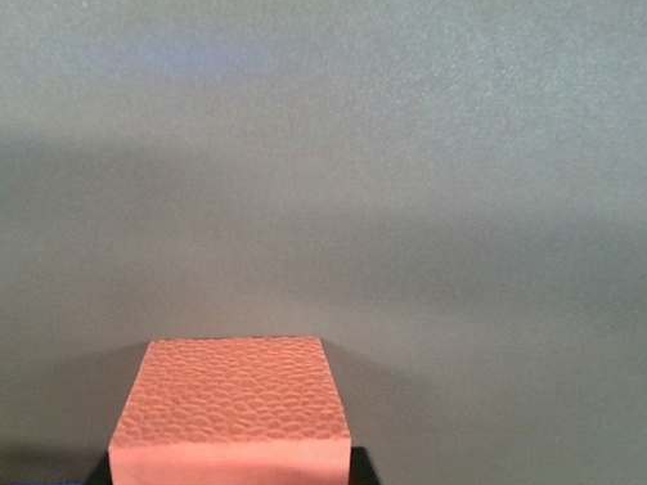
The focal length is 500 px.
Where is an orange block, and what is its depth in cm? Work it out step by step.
Position in the image: (229, 449)
Endpoints: (111, 463), (347, 463)
Apparent span = 347 - 111 = 236 px
Actual span ≈ 5.8 cm
Distance from the camera = focal length · actual span / apparent span = 500 · 5.8 / 236 = 12.3 cm
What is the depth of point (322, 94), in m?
0.150
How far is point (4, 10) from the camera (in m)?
0.140
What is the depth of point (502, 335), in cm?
17.7
